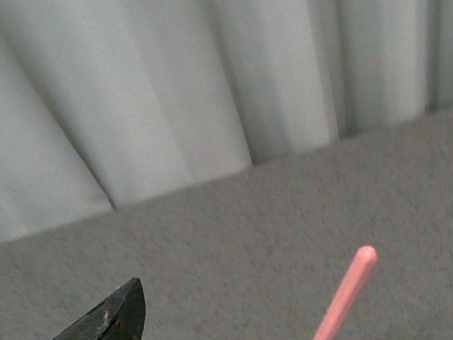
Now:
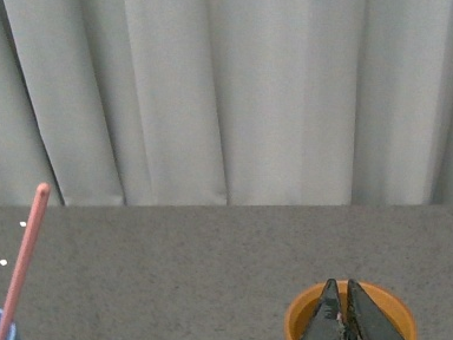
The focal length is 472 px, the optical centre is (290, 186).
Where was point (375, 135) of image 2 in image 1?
[255, 80]
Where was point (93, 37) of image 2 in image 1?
out of view
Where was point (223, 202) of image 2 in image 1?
[106, 207]
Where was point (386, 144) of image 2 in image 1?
[271, 87]
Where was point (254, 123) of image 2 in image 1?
[103, 112]
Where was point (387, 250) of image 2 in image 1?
[300, 218]
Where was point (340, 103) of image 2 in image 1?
[196, 61]
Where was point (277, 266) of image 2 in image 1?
[179, 277]
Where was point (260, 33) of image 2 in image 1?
[59, 3]
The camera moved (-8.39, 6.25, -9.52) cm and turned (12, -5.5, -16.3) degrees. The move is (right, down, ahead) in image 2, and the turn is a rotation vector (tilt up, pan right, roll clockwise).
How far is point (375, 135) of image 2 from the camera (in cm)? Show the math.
Same point in image 1: (255, 80)
Lens distortion: small
Corrected for the turn = (255, 80) rotated by (-12, 5.5, 16.3) degrees = (317, 180)
Disparity in x = 317 − 375 = -58 px
Pixels from centre = 317 − 290 = 27 px
Depth = (focal length × move right − pixels from centre × move ahead) ÷ disparity = (472 × (-8.39) − 27 × (-9.52)) ÷ (-58) = (-3960.08 − (-257.04)) ÷ (-58) = -3703.04 ÷ (-58) = 63.8 cm
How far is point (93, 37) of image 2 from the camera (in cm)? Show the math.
Same point in image 1: out of view, so can't triangulate
Estimated depth ≈ 54.8 cm
